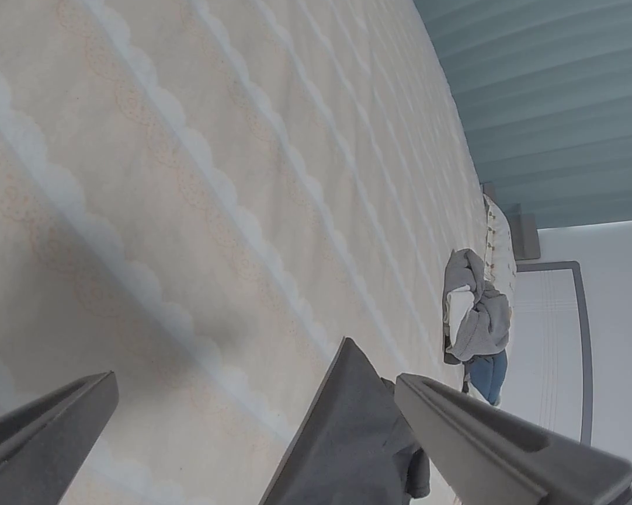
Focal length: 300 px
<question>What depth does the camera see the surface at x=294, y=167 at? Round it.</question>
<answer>Close to 23 centimeters.</answer>
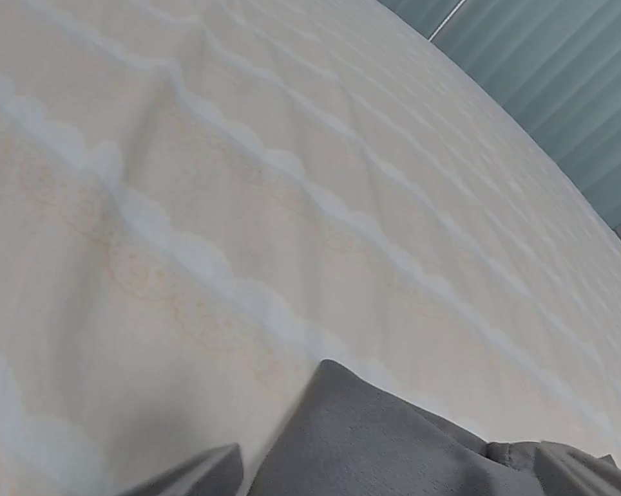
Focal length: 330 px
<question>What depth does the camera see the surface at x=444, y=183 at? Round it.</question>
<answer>Close to 28 centimeters.</answer>
